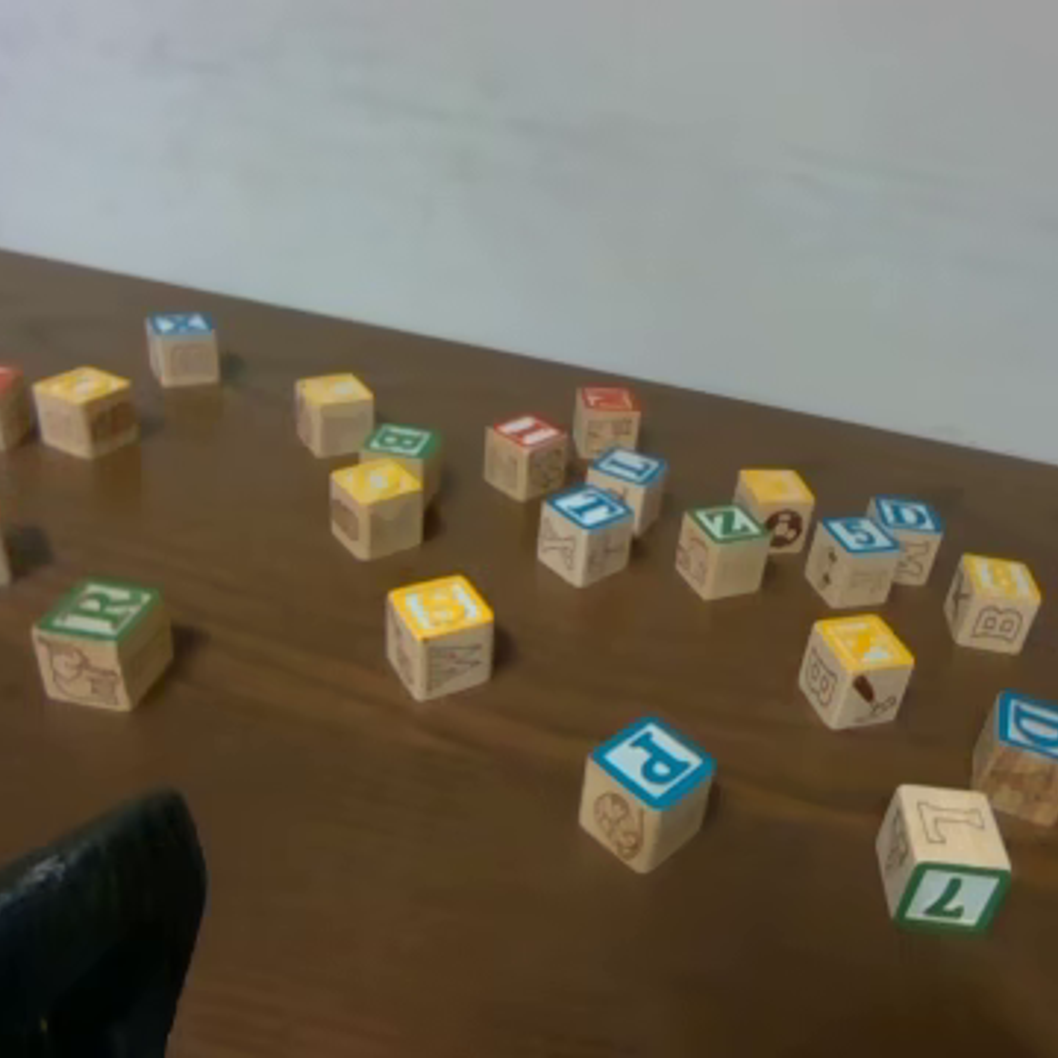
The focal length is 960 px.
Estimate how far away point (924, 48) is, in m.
0.519
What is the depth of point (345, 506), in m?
0.409
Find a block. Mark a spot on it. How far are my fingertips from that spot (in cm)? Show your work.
Where the fingertips would meet: pixel (671, 875), depth ~ 9.5 cm
Block: pixel (645, 768), depth ~ 29.6 cm
Ahead = object depth - fingertip depth = 29.6 - 9.5 = 20.1 cm
Right of the fingertips ~ -0.9 cm
Down from the fingertips ~ 4.1 cm
Distance = sqrt(ahead**2 + right**2 + down**2) = sqrt(20.1**2 + (-0.9)**2 + 4.1**2) = 20.5 cm
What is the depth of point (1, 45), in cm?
58.4
